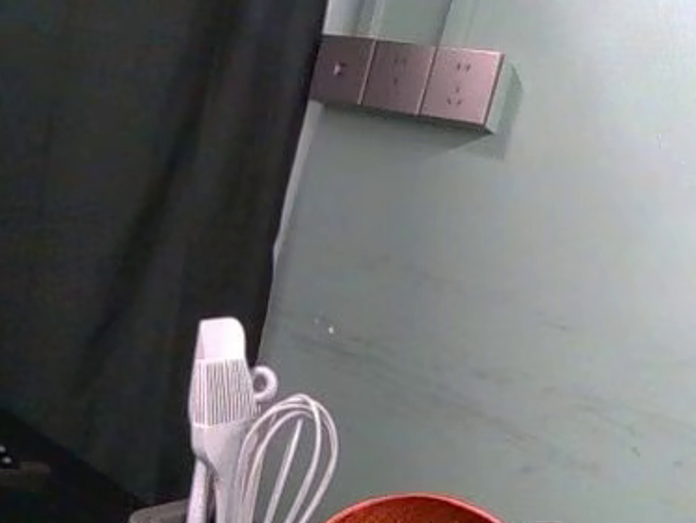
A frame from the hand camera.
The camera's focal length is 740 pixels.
Pixel (263, 214) is at a depth of 98 centimetres.
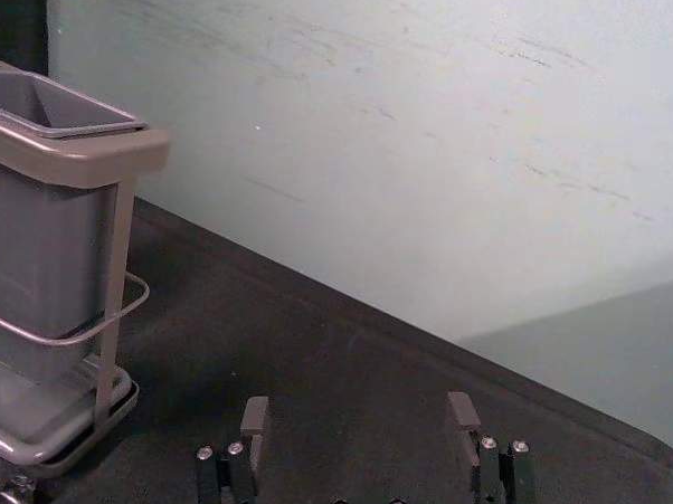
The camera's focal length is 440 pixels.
Pixel (591, 341) is at a depth of 69 centimetres.
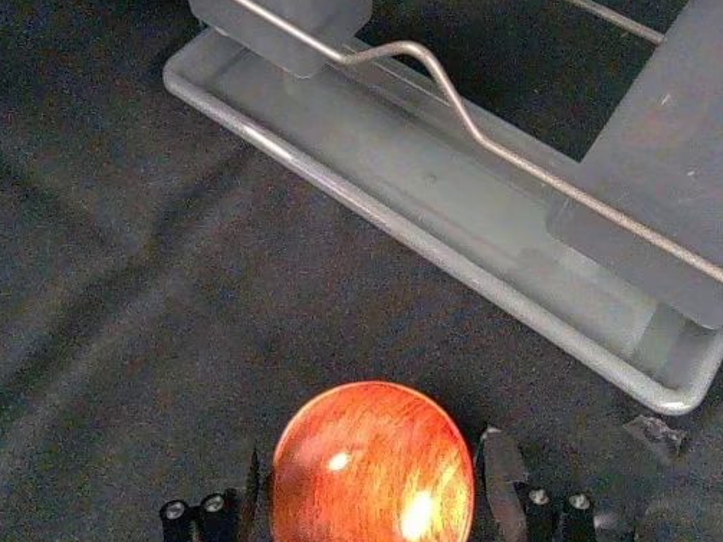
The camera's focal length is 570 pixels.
Pixel (17, 279) is at a depth of 21 centimetres.
